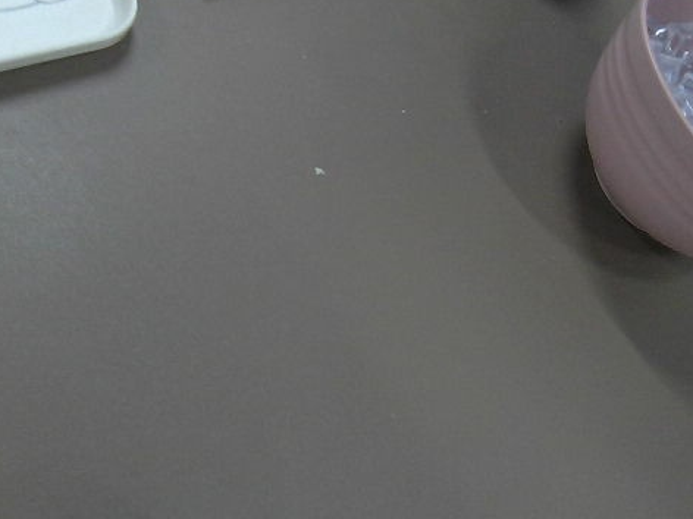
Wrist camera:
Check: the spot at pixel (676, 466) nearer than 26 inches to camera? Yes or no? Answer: yes
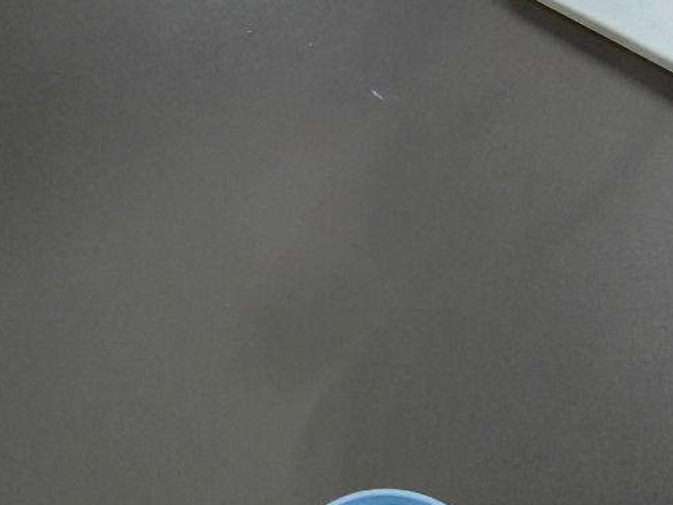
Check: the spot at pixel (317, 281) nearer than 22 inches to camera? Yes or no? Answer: yes
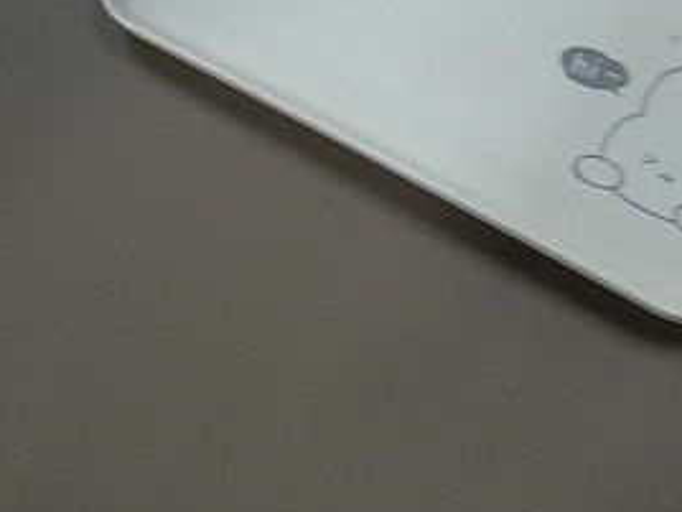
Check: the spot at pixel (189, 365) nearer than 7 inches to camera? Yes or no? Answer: no
